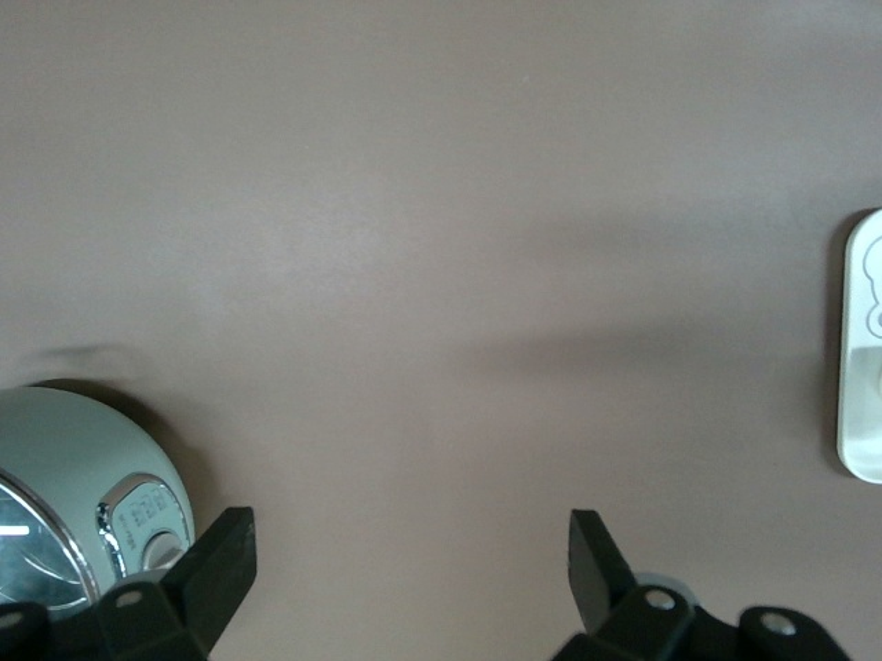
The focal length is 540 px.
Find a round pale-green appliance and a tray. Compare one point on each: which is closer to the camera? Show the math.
Round pale-green appliance: pixel (69, 467), depth ≈ 36.6 cm
Tray: pixel (860, 344), depth ≈ 41.8 cm
Comparison: 36.6 < 41.8
Closer to the camera: round pale-green appliance
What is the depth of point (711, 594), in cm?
46.5
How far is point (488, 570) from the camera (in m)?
0.472
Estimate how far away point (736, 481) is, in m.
0.448
